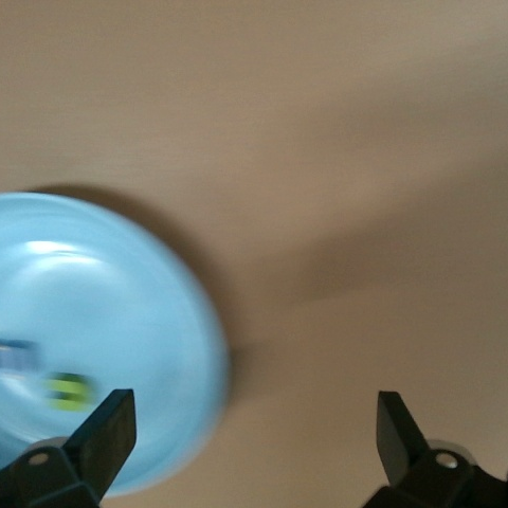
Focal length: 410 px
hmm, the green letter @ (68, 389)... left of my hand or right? left
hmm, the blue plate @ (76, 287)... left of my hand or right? left
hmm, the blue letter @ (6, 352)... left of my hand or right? left
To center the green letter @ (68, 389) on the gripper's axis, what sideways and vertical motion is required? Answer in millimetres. left by 127 millimetres, down by 31 millimetres
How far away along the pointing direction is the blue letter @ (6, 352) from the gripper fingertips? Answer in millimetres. about 95 millimetres
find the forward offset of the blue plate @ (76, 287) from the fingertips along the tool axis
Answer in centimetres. about 9.0 centimetres
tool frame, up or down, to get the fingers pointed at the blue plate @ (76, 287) up
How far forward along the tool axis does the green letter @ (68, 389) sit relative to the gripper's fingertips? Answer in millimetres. about 95 millimetres
